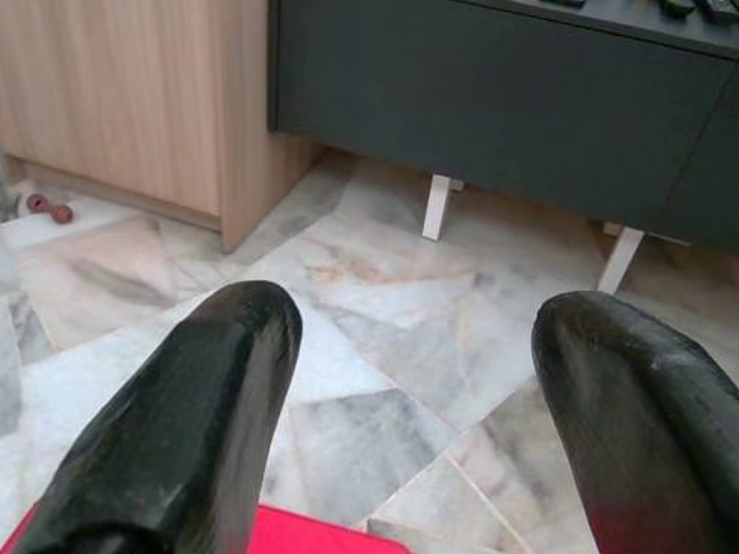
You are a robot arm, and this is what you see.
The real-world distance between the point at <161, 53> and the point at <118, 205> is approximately 0.422 metres.
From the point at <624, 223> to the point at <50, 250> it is 1.105 metres.
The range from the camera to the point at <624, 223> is 1.106 metres.
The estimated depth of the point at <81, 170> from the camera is 1.246 metres.
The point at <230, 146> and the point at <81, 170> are 0.364 metres apart.
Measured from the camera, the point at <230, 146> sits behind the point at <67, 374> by 0.148 metres.
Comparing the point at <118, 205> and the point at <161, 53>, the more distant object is the point at <118, 205>.
